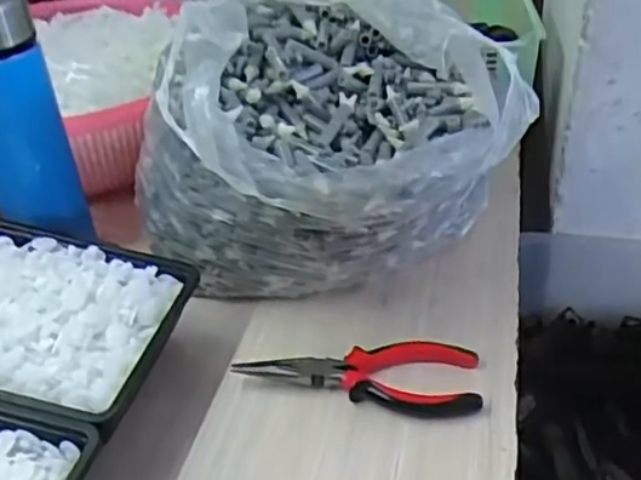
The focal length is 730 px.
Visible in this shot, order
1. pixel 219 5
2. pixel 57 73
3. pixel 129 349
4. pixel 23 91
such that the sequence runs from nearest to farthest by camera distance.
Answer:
pixel 129 349, pixel 23 91, pixel 219 5, pixel 57 73

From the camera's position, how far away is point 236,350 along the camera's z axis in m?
0.53

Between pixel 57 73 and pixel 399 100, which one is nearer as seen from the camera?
pixel 399 100

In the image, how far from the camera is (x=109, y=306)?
48.7 centimetres

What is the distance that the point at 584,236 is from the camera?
723mm

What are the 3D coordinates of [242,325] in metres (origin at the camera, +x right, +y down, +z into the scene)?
(-0.057, 0.063, 0.542)

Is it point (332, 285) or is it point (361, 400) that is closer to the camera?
point (361, 400)

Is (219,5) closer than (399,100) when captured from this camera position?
No

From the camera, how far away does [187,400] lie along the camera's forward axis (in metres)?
0.50

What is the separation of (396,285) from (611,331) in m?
0.31

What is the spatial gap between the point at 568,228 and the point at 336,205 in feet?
1.23

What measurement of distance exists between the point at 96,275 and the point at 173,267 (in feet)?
0.17

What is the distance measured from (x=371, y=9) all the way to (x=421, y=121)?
0.12 metres

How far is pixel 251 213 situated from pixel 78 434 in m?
0.17

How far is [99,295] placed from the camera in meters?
0.49

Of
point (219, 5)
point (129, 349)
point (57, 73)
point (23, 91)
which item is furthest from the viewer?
point (57, 73)

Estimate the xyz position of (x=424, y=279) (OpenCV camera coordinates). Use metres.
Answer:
(0.082, 0.031, 0.572)

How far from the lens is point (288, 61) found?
1.706 feet

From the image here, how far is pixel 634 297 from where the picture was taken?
2.402 ft

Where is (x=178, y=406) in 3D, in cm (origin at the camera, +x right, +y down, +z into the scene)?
(-9.5, 11.2, 49.3)

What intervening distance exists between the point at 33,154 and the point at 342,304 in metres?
0.25

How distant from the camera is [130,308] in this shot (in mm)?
490

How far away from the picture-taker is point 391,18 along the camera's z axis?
0.53m
